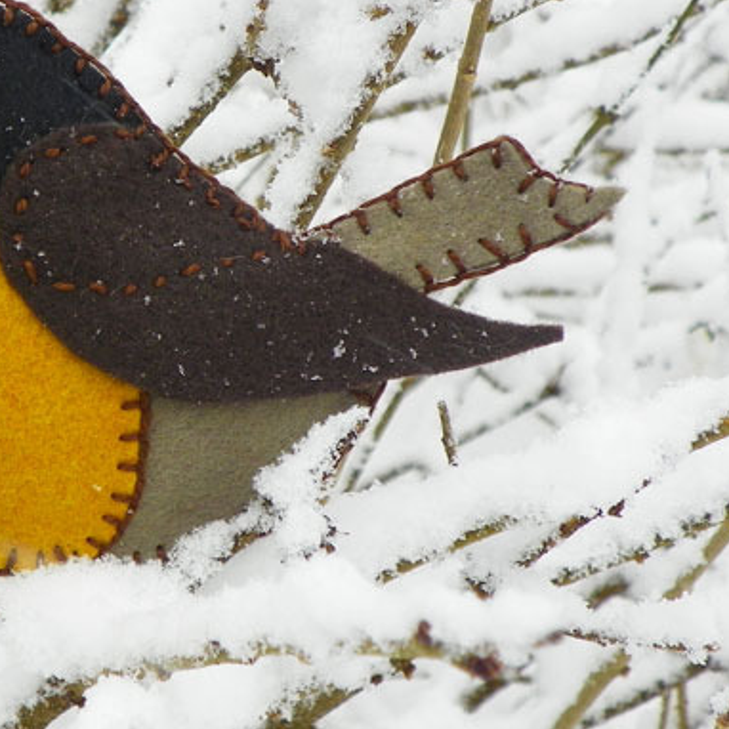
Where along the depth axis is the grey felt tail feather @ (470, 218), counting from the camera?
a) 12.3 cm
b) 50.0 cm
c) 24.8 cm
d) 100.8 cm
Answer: c
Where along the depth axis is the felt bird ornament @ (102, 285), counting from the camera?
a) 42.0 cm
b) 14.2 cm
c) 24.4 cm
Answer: c
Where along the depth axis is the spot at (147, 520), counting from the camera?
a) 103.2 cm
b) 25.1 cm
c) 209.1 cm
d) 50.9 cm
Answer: b
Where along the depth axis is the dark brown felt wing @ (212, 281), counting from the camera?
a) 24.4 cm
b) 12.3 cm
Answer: a
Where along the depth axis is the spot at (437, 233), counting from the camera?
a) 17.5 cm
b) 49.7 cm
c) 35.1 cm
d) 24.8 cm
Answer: d
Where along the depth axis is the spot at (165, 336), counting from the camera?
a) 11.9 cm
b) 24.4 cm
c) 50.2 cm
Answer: b
